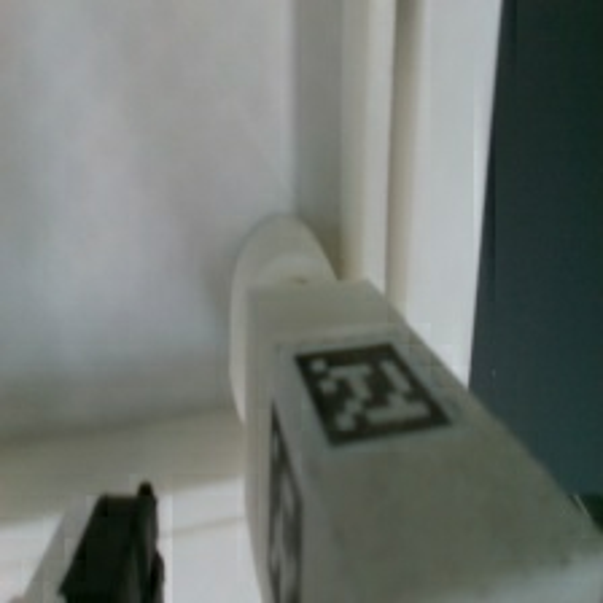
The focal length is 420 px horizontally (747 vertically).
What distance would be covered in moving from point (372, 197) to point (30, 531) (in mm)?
101

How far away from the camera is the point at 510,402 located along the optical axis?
16.1 cm

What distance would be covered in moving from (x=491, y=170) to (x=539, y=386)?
55 millimetres

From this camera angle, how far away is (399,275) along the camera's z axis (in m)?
0.112

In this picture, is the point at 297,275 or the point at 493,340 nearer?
the point at 297,275

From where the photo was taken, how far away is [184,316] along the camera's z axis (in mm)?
131

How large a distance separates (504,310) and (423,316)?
0.179ft

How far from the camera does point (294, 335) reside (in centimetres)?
8.2

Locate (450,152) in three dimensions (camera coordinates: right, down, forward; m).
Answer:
(0.037, -0.021, 0.108)

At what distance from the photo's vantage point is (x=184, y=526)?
0.118 m

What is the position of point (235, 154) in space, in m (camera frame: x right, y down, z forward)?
(-0.021, -0.023, 0.124)

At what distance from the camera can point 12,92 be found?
0.112m

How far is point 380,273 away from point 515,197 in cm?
6.4

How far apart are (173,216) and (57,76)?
0.035m

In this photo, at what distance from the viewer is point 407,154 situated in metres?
0.106

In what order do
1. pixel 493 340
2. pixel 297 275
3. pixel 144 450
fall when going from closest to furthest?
1. pixel 297 275
2. pixel 144 450
3. pixel 493 340

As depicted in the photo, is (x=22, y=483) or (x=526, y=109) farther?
(x=526, y=109)

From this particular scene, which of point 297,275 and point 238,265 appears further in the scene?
point 238,265

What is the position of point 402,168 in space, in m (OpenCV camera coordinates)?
(0.024, -0.018, 0.106)

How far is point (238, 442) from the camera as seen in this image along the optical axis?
0.415 ft

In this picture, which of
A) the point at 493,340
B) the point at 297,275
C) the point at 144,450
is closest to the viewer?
the point at 297,275

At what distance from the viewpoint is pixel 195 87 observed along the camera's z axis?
11.9 centimetres

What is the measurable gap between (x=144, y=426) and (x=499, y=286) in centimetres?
12.3
